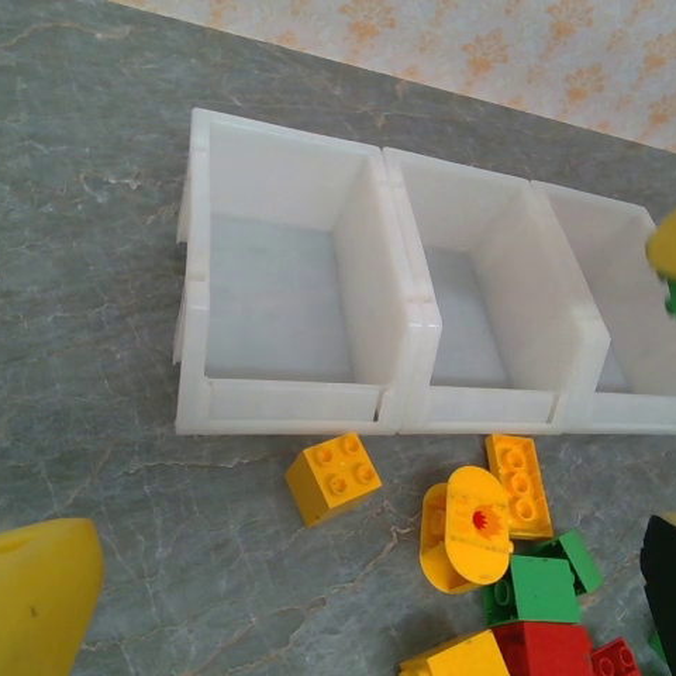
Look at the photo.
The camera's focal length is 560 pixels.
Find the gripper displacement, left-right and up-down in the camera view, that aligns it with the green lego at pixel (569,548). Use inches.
right 4.5 inches, down 6.7 inches
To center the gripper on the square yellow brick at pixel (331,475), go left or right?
left
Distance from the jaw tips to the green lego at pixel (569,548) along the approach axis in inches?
6.3 inches
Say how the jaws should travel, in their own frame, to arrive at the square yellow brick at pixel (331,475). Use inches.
left 0.7 inches, down 4.2 inches, forward 5.8 inches
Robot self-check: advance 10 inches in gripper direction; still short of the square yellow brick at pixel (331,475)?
no
